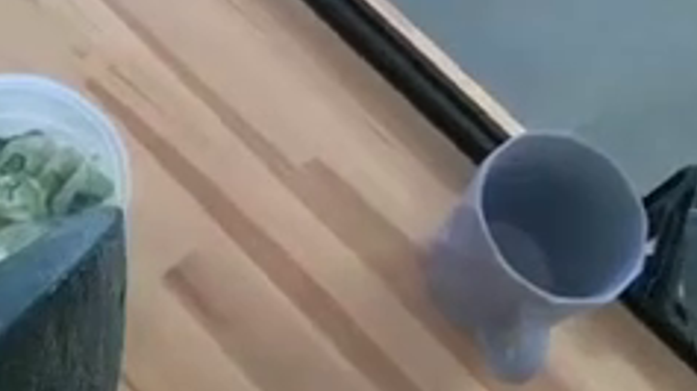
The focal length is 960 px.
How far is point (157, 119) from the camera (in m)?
0.539
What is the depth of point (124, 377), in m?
0.468
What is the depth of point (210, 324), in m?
0.490
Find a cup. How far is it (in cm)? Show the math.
Pixel: (539, 245)
Opposite edges: (453, 322), (616, 165)
Apparent size = sqrt((616 - 453)^2 + (322 - 165)^2) = 226 px
Actual size ≈ 11.7 cm
Distance from the camera = focal length * actual size / apparent size = 960 * 11.7 / 226 = 49.7 cm
